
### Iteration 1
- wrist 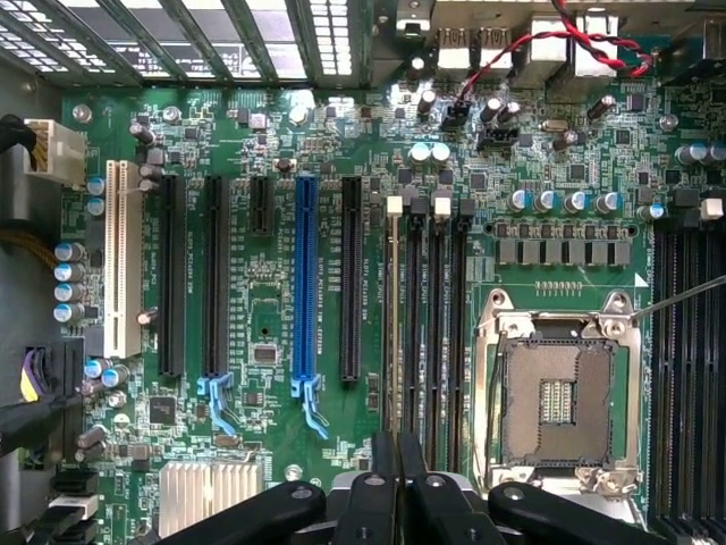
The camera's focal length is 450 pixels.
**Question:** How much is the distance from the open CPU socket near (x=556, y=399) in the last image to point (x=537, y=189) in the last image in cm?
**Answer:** 9.8 centimetres.


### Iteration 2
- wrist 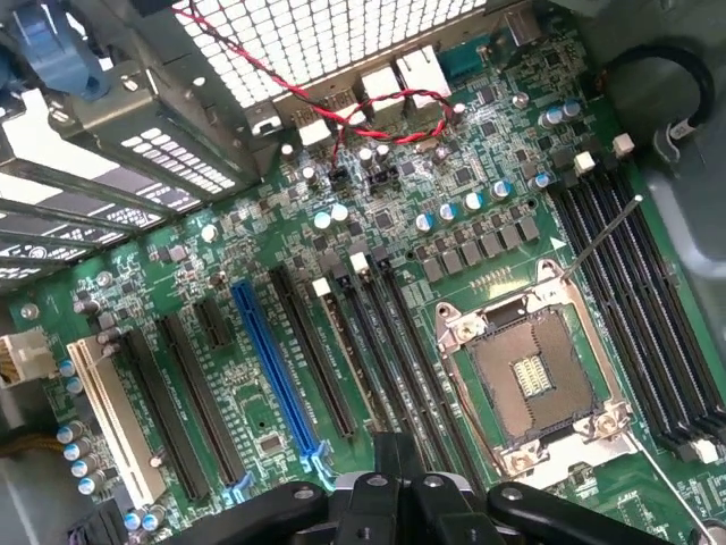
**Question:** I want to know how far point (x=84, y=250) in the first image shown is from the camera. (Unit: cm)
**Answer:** 20.6 centimetres.

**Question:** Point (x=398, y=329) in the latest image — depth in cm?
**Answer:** 22.6 centimetres.


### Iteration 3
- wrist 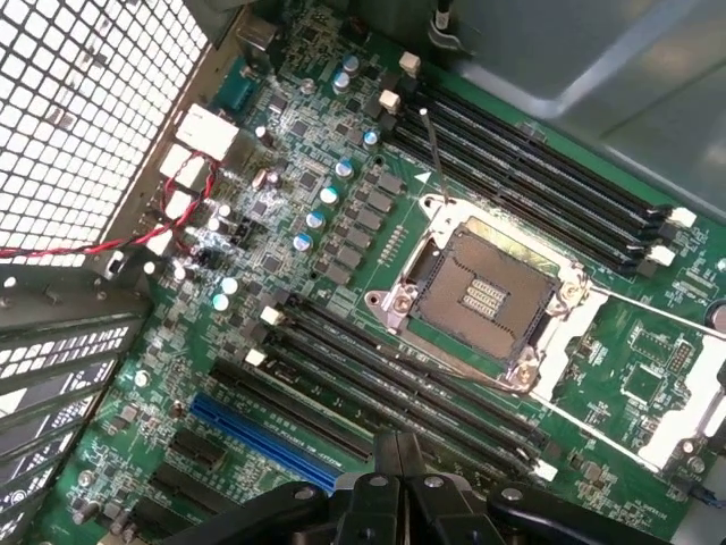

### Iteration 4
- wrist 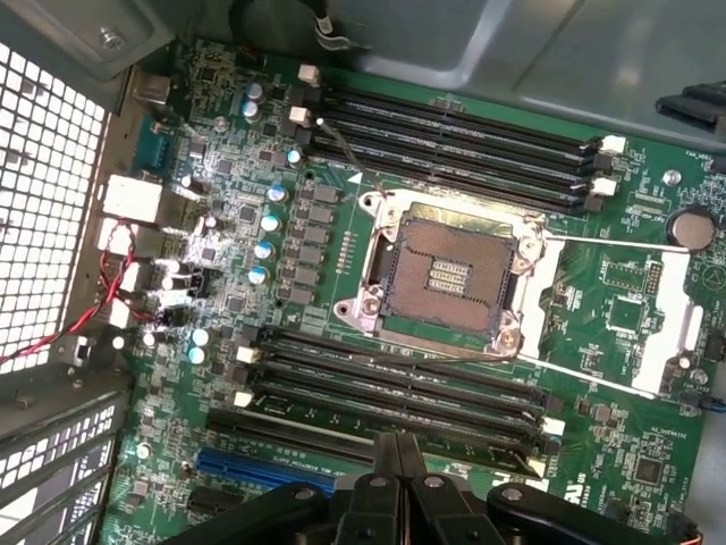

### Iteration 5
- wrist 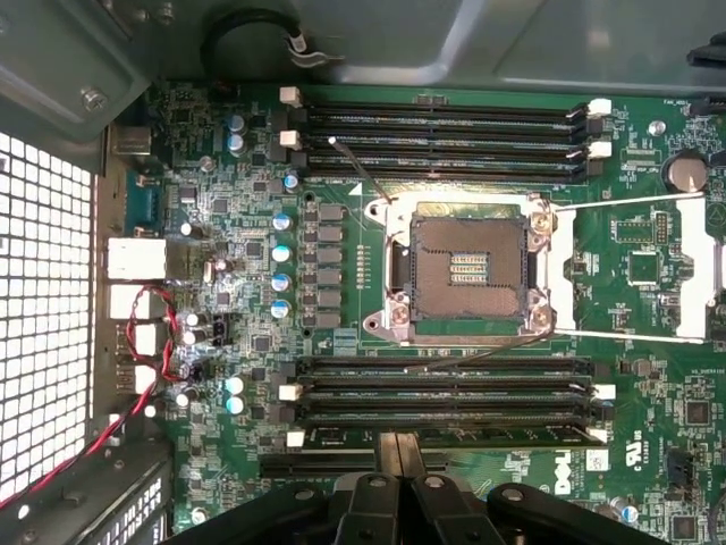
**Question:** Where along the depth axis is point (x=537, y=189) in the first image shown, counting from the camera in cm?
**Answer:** 20.7 centimetres.

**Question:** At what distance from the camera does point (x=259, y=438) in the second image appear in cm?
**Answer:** 22.7 centimetres.

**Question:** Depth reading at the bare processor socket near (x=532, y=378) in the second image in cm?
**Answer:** 22.6 centimetres.

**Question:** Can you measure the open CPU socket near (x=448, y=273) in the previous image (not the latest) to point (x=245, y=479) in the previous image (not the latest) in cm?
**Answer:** 14.4 centimetres.

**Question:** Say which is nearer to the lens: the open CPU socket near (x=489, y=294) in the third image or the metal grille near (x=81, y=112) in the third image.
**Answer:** The metal grille.

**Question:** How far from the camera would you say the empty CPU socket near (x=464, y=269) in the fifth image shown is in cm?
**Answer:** 22.4 centimetres.

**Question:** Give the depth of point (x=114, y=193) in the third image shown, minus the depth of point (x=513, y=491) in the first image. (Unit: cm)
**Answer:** 9.0 centimetres.

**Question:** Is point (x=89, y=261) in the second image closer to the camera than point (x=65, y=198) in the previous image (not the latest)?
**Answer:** No.

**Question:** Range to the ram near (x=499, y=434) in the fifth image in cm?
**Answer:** 20.8 centimetres.

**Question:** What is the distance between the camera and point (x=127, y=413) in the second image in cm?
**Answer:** 22.0 centimetres.

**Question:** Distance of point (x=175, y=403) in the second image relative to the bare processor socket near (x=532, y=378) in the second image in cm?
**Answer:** 18.3 centimetres.

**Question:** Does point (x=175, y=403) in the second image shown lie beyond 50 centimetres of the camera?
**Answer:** No.

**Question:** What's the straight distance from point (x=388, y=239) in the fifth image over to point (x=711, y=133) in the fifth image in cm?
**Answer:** 18.2 centimetres.

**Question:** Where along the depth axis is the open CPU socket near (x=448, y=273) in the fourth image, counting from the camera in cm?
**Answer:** 22.7 centimetres.

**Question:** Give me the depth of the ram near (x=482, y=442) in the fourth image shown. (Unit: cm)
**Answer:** 22.2 centimetres.

